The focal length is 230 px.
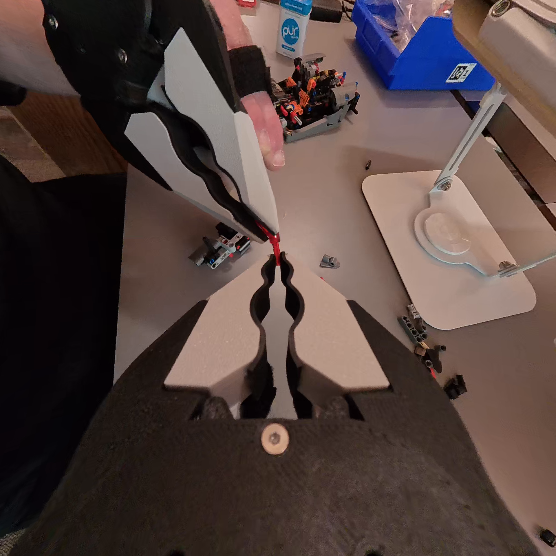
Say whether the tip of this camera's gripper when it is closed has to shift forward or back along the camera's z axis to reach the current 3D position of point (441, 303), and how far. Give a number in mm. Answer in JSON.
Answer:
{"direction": "forward", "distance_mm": 114}

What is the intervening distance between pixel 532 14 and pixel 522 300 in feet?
0.88

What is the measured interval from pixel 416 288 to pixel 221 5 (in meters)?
0.29

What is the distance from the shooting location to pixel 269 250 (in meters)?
0.27

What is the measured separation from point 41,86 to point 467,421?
543 millimetres

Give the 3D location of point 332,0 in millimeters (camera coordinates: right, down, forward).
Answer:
(122, -626, 526)

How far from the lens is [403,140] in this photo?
38.3 cm

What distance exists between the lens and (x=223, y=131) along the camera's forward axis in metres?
0.12

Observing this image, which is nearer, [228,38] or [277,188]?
[228,38]

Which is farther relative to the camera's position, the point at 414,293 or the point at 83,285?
the point at 414,293

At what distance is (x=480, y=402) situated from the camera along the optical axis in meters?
0.23

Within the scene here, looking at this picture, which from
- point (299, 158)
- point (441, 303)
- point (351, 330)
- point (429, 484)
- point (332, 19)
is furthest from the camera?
point (332, 19)

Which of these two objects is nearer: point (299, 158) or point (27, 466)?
point (27, 466)

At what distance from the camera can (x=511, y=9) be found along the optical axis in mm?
164

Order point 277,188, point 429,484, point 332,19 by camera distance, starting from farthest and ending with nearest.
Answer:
point 332,19 → point 277,188 → point 429,484

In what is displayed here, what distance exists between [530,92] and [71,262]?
39.5 centimetres

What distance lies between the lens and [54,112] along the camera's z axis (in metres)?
0.49

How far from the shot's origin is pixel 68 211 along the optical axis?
247mm

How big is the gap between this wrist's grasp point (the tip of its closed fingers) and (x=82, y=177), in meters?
0.39

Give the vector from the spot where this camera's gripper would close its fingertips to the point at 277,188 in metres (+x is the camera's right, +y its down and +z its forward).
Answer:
(-0.001, -0.105, 0.158)

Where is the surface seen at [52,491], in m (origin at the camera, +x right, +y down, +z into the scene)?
(-0.242, 0.229, 0.250)

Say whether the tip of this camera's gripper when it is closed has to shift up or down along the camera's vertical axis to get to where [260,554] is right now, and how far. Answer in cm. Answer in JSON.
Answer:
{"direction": "down", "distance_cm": 5.8}

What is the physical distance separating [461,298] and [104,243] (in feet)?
1.36

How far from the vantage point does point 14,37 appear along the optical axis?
0.677ft

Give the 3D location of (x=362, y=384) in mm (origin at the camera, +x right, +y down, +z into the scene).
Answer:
(23, 29, 64)

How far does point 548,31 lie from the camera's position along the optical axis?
152 millimetres

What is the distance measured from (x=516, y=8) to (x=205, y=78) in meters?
0.23
